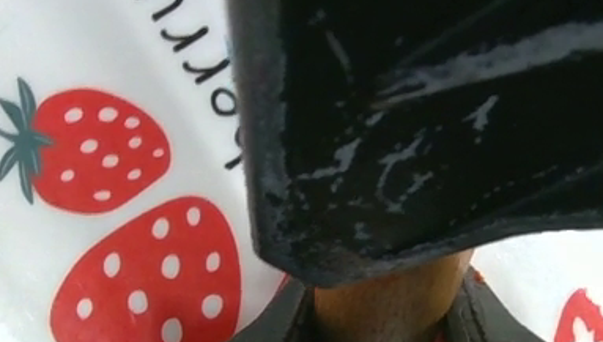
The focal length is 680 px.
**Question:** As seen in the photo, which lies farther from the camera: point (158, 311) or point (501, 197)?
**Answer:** Point (158, 311).

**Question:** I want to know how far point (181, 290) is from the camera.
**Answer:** Approx. 18.5 cm.

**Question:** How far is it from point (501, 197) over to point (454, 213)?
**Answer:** Approx. 0.5 cm.

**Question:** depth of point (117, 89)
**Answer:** Approx. 18.3 cm.

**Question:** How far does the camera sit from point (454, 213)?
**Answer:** Approx. 6.4 cm.

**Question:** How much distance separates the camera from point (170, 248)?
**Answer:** Approx. 18.4 cm.

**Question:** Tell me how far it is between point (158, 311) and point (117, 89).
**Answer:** Approx. 5.9 cm.

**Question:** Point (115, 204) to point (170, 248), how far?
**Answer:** Approx. 1.8 cm.

